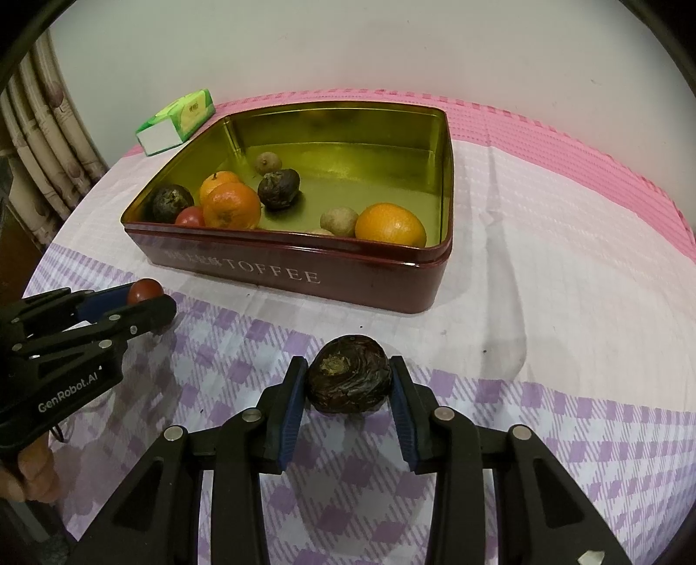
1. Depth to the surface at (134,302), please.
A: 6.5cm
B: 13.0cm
B
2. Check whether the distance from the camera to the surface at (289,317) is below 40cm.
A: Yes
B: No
A
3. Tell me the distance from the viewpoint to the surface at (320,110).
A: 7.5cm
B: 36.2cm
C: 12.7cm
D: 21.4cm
D
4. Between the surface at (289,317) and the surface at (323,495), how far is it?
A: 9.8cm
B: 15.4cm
A
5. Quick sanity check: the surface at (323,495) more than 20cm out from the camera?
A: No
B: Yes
A
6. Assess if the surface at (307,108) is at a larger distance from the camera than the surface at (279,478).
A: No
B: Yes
B
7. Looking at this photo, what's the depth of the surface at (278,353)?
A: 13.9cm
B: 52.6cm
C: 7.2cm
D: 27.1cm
A
